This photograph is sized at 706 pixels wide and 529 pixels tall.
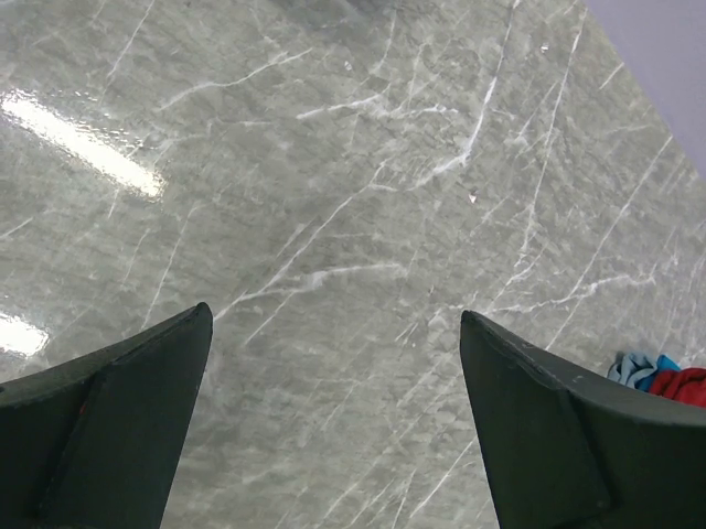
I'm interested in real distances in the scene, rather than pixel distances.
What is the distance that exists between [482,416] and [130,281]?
0.26 m

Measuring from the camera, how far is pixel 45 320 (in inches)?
10.69

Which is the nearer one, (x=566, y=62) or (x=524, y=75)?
(x=524, y=75)

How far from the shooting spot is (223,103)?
0.32m

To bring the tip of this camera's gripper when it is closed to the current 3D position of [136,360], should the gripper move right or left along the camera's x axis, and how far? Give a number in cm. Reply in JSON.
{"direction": "left", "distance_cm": 4.4}

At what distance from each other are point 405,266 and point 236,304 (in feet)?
0.52

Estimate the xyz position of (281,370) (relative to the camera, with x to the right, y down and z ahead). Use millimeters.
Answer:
(-56, 84, 350)

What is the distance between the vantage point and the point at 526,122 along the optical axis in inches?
18.36

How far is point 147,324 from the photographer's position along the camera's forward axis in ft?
0.98

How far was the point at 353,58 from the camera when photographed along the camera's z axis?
0.36 m

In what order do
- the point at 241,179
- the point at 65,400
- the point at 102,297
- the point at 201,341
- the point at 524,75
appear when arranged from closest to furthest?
the point at 65,400 < the point at 201,341 < the point at 102,297 < the point at 241,179 < the point at 524,75

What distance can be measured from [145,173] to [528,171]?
0.38m

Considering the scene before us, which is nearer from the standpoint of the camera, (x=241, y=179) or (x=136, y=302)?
(x=136, y=302)

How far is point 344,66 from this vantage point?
35.9cm

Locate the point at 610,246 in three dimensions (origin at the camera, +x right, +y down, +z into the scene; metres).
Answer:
(0.337, -0.027, 0.556)

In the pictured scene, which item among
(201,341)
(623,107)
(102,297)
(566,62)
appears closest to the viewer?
(201,341)

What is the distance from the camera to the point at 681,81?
0.53 m

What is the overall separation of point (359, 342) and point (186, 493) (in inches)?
6.98

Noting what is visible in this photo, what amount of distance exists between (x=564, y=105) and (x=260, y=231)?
0.39 m

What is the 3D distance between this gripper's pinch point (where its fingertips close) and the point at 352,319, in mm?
231

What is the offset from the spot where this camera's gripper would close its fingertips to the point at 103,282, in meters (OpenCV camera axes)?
(-0.159, -0.007, 0.136)

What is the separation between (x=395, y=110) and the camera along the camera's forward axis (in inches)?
15.18

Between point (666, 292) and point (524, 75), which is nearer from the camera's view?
point (524, 75)

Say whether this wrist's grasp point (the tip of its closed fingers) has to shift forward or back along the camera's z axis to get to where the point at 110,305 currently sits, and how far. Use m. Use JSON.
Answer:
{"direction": "forward", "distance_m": 0.139}

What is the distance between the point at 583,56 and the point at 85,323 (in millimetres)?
578

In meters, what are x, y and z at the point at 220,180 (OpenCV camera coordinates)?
(-0.097, -0.064, 0.317)

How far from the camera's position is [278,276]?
344 millimetres
